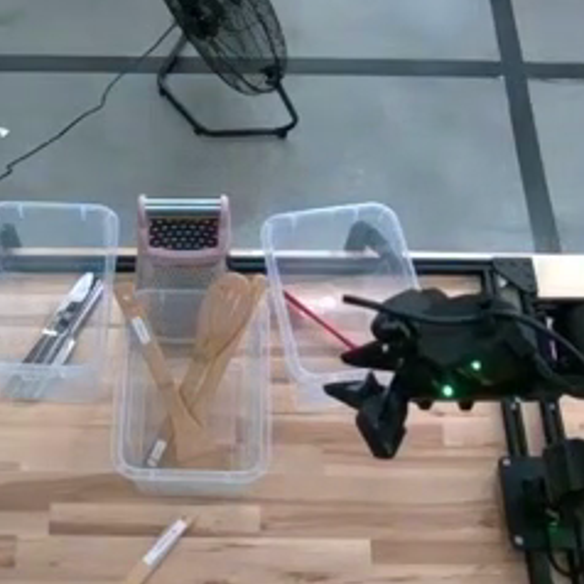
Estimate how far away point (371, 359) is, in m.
0.805
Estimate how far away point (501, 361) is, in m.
0.619
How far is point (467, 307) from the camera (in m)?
0.620
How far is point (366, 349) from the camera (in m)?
0.798
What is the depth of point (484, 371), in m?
0.628
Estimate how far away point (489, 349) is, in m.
0.602
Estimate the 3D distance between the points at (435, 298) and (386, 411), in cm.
15.2
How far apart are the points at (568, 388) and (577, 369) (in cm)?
2.0
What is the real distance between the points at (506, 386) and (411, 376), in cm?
8.4
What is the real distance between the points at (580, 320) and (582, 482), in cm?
32.6
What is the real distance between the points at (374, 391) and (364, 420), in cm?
3.3
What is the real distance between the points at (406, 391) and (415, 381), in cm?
1.5
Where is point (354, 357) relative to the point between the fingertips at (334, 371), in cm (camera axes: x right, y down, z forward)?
2.0, -1.5, -0.1
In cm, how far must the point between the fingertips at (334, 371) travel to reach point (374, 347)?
4.8
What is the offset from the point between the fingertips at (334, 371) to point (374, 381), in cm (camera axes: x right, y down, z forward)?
2.3, 1.1, -7.4
